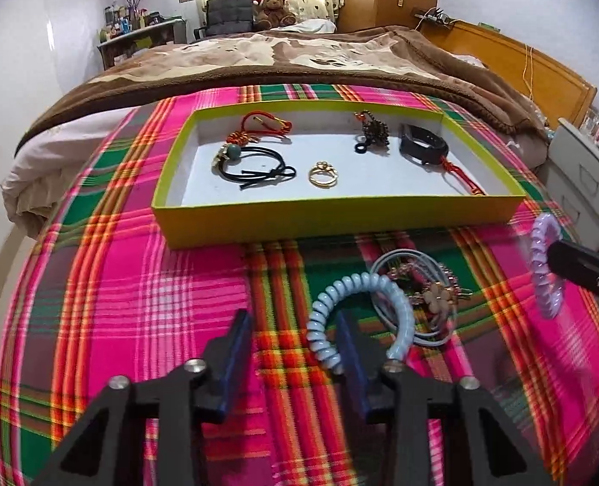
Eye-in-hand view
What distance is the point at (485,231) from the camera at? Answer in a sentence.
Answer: The point at (485,231) has a depth from the camera of 17.4 centimeters.
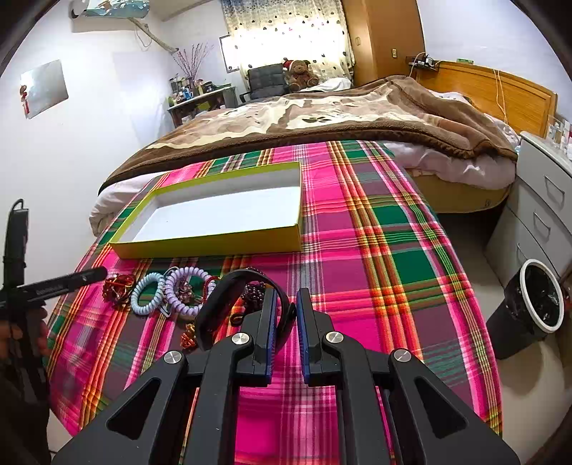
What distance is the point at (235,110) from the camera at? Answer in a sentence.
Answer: The point at (235,110) has a depth from the camera of 150.3 centimeters.
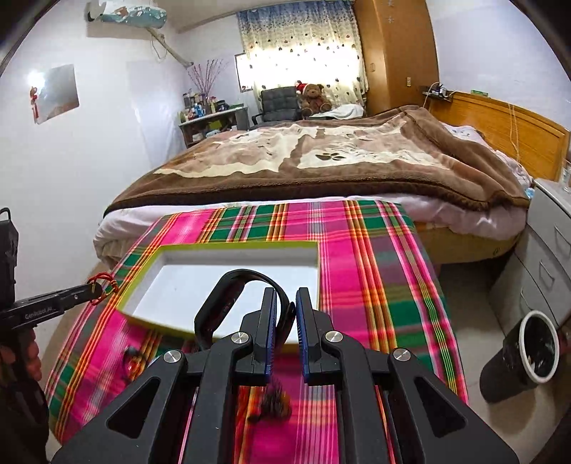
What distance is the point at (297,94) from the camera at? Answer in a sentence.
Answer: The point at (297,94) has a depth from the camera of 208.0 centimeters.
